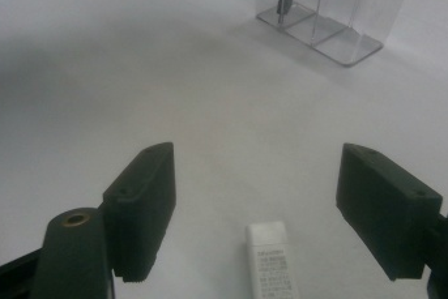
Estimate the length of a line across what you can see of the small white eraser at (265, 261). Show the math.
Real size ≈ 1.8 cm
Endpoints: (250, 263), (289, 259)
Apparent size = sqrt((289 - 250)^2 + (263 - 259)^2) = 39 px
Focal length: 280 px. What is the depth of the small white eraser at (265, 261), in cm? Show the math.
Depth = focal length * real size / apparent size = 280 * 1.8 / 39 = 12.9 cm
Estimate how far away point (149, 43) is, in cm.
28.4
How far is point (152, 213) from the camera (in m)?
0.074
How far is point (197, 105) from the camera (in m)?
0.227
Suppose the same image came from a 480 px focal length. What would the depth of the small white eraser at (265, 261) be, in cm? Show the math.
Depth = focal length * real size / apparent size = 480 * 1.8 / 39 = 22.2 cm
